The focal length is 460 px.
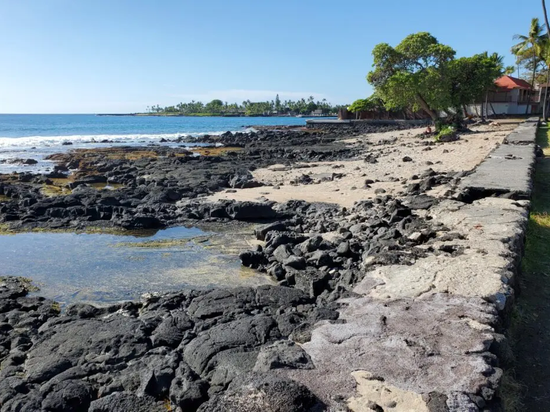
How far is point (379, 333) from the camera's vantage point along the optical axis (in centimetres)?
383

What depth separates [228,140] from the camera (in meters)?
41.6

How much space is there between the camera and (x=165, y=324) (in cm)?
504

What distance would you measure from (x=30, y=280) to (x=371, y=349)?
625 centimetres

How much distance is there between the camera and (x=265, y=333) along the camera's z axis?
445 centimetres

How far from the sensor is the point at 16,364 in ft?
15.0

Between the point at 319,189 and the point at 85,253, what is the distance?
24.9ft

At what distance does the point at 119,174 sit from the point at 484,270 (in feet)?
59.4

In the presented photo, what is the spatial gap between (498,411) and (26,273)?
24.9 feet

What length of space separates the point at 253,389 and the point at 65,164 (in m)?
25.1

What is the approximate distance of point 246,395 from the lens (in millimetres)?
3052

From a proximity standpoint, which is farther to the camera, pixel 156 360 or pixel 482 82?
pixel 482 82

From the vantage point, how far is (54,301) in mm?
6607

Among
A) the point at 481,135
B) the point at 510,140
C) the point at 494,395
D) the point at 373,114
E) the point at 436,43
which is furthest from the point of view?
the point at 373,114

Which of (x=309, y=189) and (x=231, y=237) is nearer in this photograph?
(x=231, y=237)

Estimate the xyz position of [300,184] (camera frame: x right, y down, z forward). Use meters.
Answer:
(0.85, -0.72, 15.65)

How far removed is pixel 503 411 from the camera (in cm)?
308

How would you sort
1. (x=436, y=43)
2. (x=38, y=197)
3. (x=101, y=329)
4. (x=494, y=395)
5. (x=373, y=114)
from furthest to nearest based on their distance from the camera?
(x=373, y=114) > (x=436, y=43) > (x=38, y=197) > (x=101, y=329) > (x=494, y=395)

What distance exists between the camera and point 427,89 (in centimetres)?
2922

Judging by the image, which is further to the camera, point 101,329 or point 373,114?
point 373,114

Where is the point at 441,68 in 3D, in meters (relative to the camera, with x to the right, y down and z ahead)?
(10.88, -9.02, 30.55)

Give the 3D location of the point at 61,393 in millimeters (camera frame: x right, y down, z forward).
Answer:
(-1735, 1523, 3749)

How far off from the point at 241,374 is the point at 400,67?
1202 inches
